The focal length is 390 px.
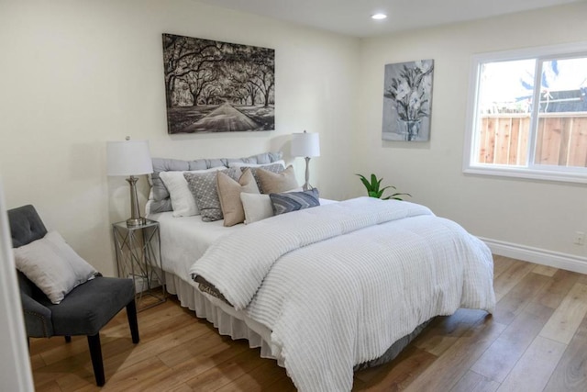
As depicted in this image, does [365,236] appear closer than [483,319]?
Yes

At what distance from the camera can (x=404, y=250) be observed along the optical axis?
92.8 inches

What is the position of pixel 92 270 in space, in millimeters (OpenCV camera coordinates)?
(-1285, 474, 2498)

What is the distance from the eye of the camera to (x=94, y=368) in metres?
2.20

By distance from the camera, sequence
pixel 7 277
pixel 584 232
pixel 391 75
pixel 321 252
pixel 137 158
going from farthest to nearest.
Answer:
pixel 391 75 → pixel 584 232 → pixel 137 158 → pixel 321 252 → pixel 7 277

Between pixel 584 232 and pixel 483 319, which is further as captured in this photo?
pixel 584 232

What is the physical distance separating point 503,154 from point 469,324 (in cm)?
221

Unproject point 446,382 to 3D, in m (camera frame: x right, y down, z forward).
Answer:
(0.86, 1.05, 2.21)

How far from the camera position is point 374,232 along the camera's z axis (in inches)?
99.3

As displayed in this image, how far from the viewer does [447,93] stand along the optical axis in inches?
175

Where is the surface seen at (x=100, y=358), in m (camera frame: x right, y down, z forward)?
(-1.07, 0.90, 2.18)

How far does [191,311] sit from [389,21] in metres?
3.51

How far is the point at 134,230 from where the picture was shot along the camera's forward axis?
3.16m

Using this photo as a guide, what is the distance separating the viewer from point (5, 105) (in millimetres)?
2625

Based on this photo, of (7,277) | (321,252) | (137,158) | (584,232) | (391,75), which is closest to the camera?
(7,277)

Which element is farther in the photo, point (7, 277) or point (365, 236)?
point (365, 236)

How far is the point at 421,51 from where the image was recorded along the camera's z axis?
460 centimetres

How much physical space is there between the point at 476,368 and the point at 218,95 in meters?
3.03

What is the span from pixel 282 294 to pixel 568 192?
127 inches

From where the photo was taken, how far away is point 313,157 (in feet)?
15.4

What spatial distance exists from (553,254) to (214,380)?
11.5ft

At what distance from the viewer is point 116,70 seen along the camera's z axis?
3115mm

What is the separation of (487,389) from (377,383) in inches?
23.3
